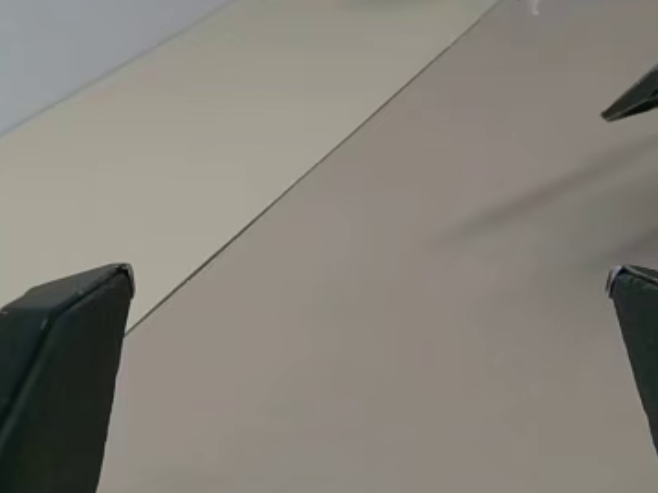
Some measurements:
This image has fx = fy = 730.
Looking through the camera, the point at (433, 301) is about 35.0 centimeters away.
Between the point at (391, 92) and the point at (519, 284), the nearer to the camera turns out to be the point at (519, 284).
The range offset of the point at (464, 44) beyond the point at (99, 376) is 57.8 centimeters.
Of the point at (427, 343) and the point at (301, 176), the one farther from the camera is the point at (301, 176).
